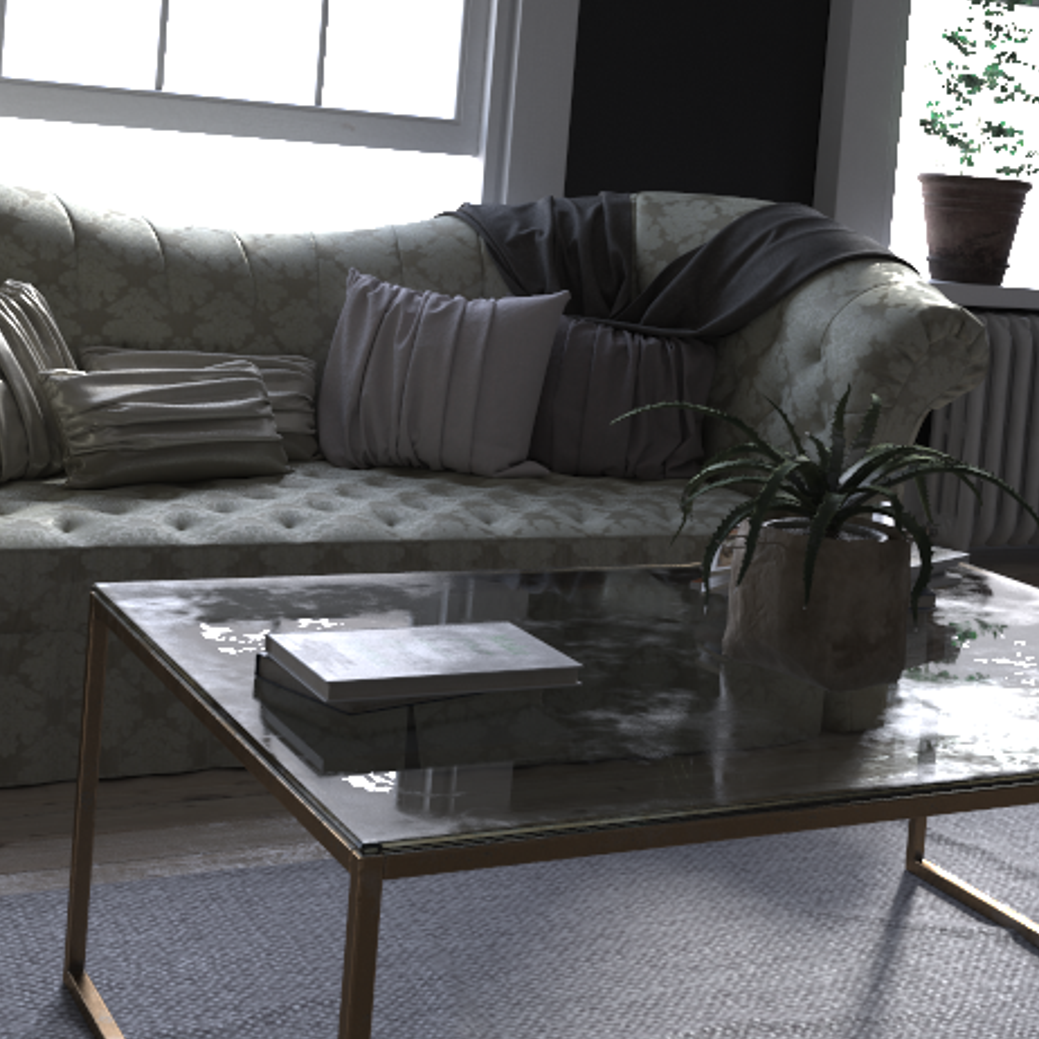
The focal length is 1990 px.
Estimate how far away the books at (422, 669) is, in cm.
231.8
